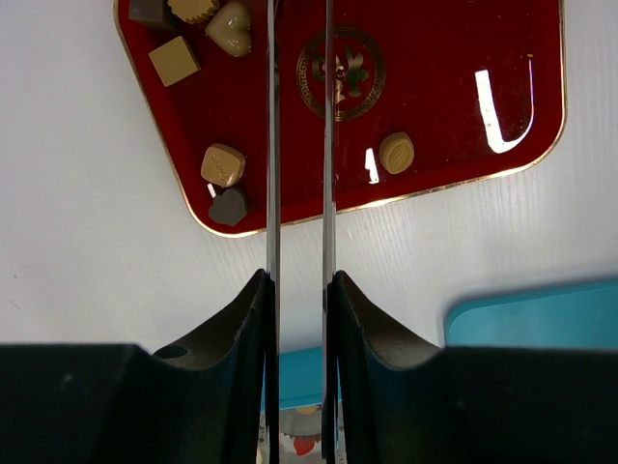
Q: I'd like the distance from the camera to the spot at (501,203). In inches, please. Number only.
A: 10.1
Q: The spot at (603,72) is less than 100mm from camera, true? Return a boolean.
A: False
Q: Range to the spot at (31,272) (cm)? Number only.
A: 31.2
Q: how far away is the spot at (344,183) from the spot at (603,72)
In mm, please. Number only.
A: 168
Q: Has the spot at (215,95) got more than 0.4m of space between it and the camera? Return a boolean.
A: False
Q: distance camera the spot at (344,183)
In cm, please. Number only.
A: 26.0
